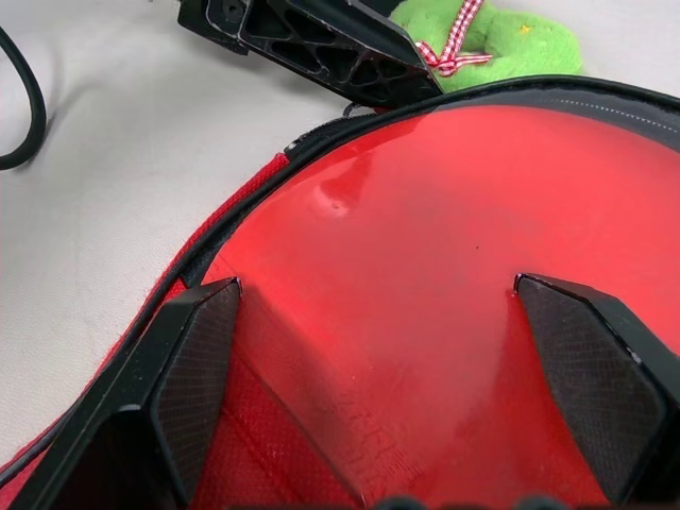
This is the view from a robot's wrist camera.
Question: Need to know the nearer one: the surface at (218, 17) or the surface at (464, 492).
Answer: the surface at (464, 492)

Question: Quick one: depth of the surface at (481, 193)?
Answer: 11.6 cm

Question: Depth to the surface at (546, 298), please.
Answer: 8.8 cm

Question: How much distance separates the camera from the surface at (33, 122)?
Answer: 17.0 cm

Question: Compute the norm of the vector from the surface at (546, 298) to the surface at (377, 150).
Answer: 6.2 cm

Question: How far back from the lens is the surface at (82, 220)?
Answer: 14.9 cm

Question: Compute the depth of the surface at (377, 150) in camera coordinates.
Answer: 12.3 cm

